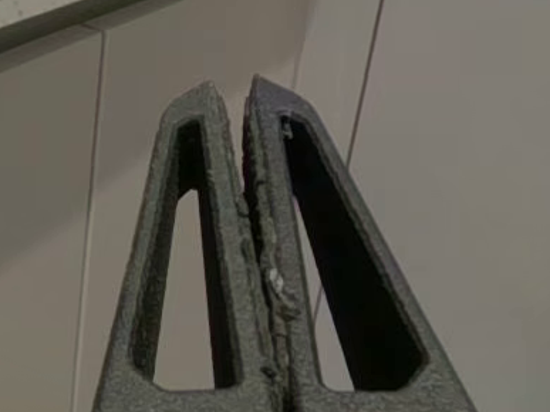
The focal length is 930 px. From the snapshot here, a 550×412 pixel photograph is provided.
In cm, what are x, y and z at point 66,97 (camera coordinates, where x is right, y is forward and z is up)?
(-12.2, 51.9, 6.3)

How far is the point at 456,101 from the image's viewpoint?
33.83 inches

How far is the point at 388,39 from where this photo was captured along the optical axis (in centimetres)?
86.0

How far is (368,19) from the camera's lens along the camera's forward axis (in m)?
0.861

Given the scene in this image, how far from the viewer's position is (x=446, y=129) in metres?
0.874

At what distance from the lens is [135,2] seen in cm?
57.4

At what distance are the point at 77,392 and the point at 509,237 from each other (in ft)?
1.450

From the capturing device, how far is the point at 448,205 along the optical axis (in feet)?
2.960

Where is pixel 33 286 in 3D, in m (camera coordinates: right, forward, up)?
(-0.149, 0.552, -0.049)

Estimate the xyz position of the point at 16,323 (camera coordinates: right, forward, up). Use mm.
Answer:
(-158, 548, -71)

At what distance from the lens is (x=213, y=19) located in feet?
2.150

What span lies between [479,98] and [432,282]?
19.4 centimetres

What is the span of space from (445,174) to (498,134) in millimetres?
63

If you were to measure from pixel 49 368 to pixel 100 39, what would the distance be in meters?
0.225

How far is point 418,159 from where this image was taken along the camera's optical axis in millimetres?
894

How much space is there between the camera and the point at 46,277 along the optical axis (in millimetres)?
563
